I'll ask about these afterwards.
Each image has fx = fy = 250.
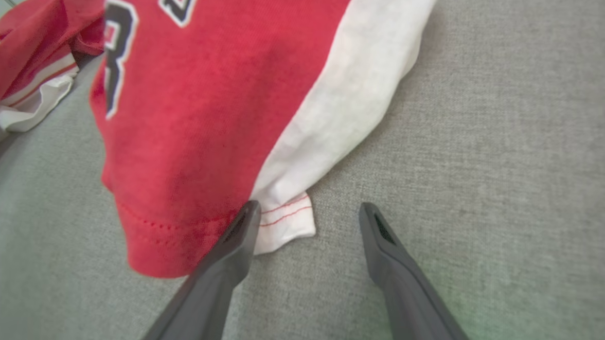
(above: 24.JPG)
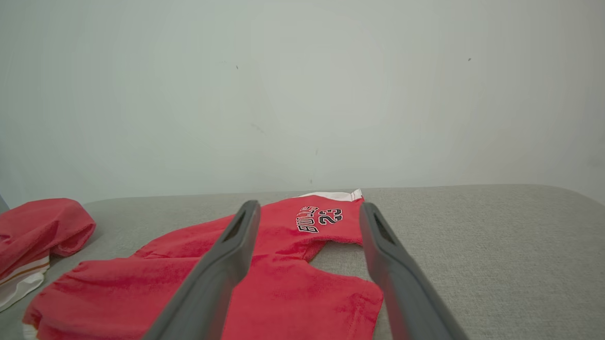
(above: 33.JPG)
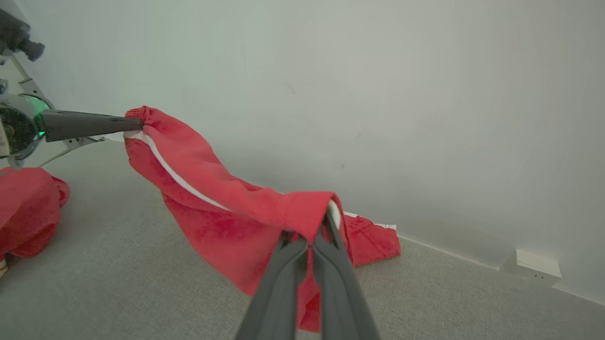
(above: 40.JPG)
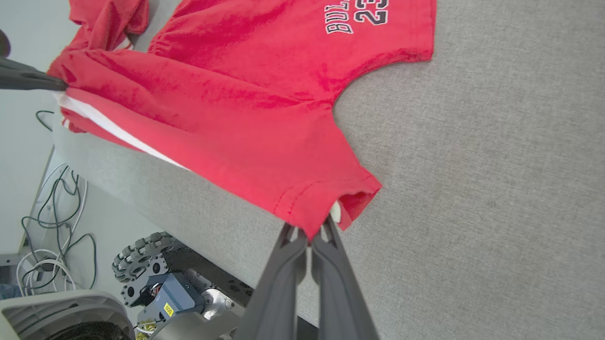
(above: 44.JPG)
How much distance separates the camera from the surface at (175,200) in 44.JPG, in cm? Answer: 30.4 centimeters
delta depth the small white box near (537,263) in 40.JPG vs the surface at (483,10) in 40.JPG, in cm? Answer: 20.8 centimeters
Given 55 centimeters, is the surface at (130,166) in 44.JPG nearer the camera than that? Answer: yes
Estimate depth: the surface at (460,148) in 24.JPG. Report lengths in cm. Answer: 10.3 centimeters
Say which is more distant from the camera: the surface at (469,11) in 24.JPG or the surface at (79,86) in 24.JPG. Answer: the surface at (79,86) in 24.JPG
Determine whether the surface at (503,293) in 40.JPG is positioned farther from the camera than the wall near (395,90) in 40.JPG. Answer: no
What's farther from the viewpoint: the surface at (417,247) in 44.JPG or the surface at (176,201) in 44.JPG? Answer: the surface at (176,201) in 44.JPG
